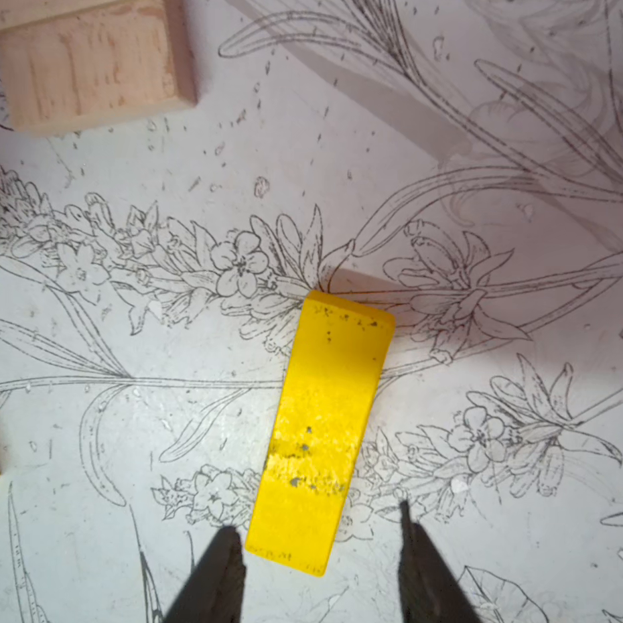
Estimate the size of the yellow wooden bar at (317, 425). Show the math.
True span ≈ 9.1 cm
Edge pixels: (278, 562), (353, 302)
Apparent span = √((353 − 278)² + (562 − 302)²) = 271 px
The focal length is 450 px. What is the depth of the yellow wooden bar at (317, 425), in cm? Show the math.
Depth = focal length × true span ÷ apparent span = 450 × 9.1 ÷ 271 = 15.1 cm
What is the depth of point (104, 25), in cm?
14.0
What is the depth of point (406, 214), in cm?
15.0
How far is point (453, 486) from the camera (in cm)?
16.3
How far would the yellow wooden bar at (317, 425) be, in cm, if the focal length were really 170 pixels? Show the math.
Depth = focal length × true span ÷ apparent span = 170 × 9.1 ÷ 271 = 5.7 cm
